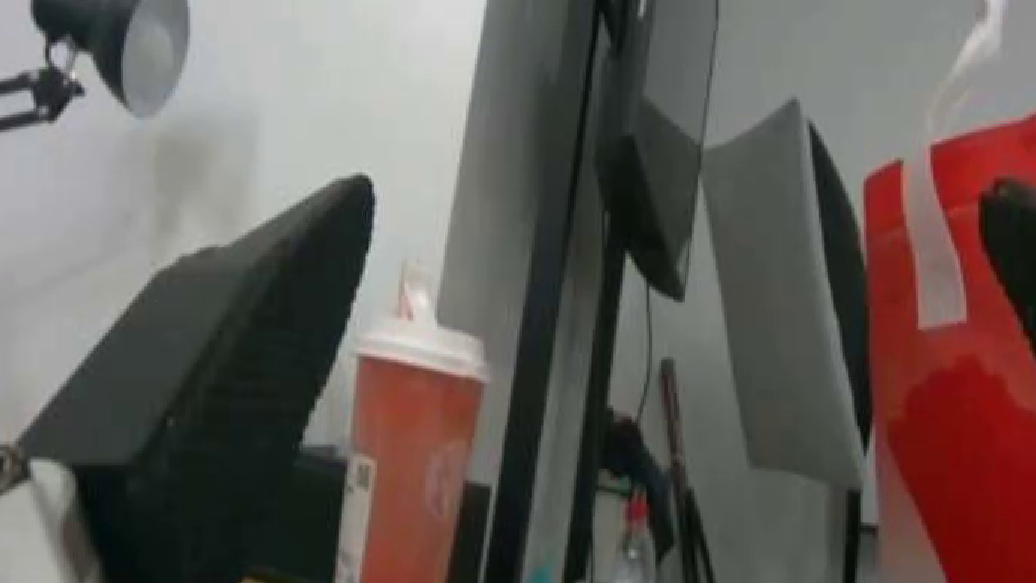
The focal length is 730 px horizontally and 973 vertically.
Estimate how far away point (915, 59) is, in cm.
277.4
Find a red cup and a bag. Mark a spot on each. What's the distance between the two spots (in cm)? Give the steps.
Red cup: pixel (420, 380), depth ≈ 40.8 cm
Bag: pixel (1024, 567), depth ≈ 25.5 cm
Difference across the image ≈ 25.4 cm
Depth difference = 40.8 − 25.5 = 15.3 cm
Total distance = √(difference across the image² + depth difference²) = √(25.4² + 15.3²) = 29.7 cm
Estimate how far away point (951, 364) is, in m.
0.289
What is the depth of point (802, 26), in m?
2.891
